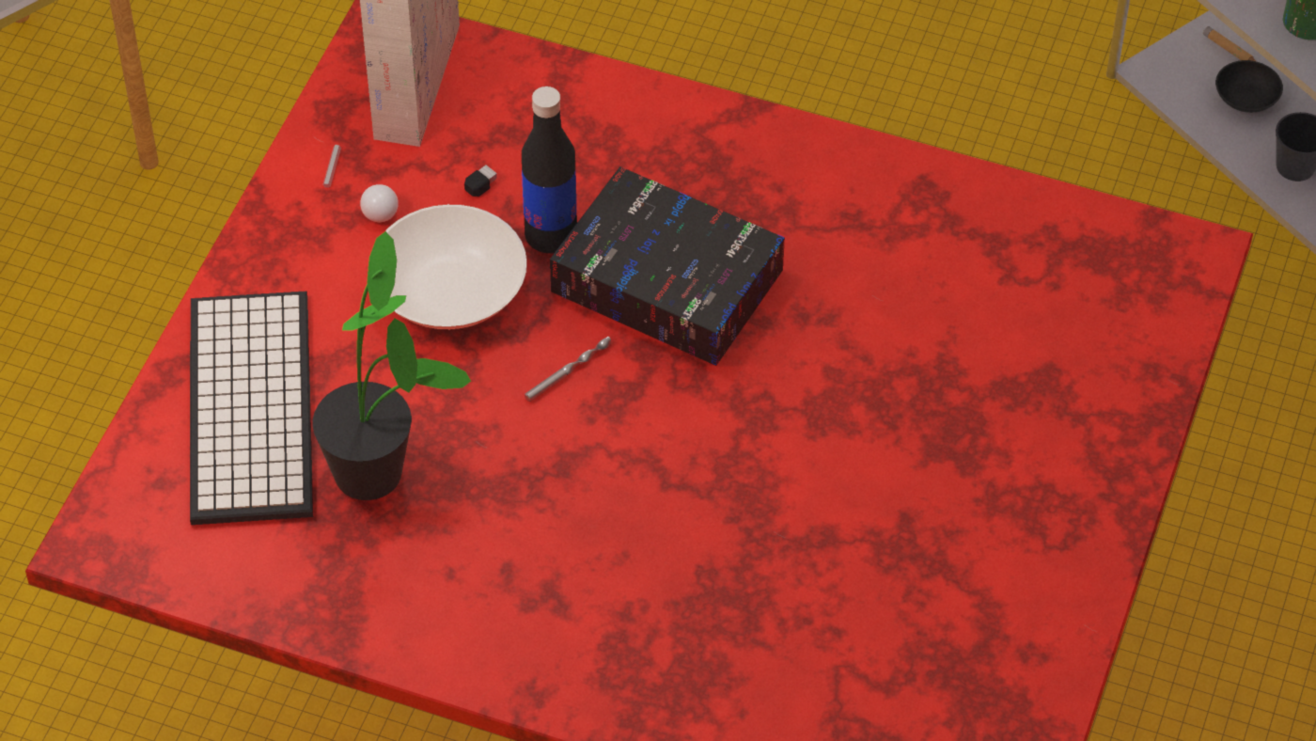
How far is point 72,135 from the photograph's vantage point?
5018 mm

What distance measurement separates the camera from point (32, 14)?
517.0 centimetres

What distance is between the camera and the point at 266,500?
11.471 feet

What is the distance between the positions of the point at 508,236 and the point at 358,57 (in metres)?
0.361

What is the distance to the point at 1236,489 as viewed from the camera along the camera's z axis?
4626 mm

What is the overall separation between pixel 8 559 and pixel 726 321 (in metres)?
1.400

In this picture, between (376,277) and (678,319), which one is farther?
(678,319)

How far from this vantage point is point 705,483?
11.589 ft

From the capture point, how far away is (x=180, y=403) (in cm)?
359.5

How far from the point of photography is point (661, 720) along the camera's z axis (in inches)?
132.03

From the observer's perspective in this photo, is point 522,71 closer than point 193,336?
No

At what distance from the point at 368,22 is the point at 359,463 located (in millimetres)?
536

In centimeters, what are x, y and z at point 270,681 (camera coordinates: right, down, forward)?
(-52.2, 41.9, 443.1)

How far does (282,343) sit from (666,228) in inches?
17.52

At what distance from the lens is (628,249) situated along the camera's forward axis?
11.978 ft

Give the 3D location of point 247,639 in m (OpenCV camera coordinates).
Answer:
(-0.426, 0.279, 3.411)

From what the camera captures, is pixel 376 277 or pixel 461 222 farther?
pixel 461 222
